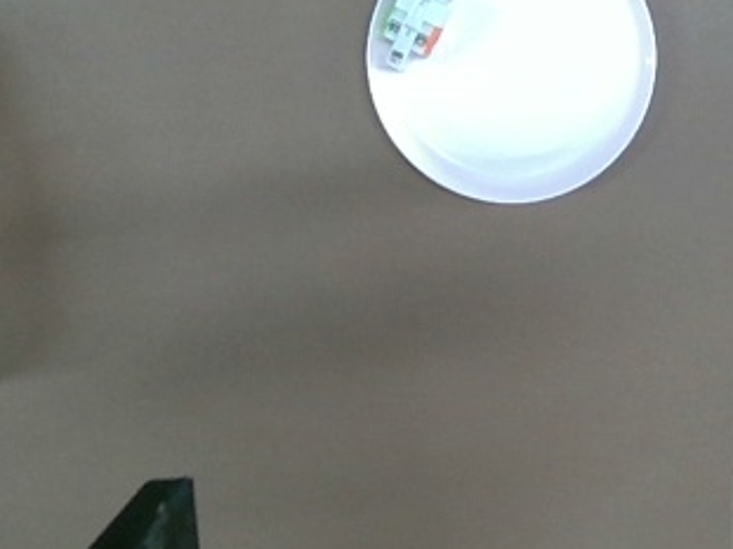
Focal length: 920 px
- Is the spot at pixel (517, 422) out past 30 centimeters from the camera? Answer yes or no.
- Yes.
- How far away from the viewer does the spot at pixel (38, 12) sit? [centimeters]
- 62.9 centimeters.
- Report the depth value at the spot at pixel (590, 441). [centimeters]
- 63.3 centimeters.
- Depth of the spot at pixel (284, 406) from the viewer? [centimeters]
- 66.7 centimeters.
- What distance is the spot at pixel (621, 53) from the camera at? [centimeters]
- 55.9 centimeters.
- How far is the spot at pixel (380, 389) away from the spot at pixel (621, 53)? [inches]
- 11.1 inches.
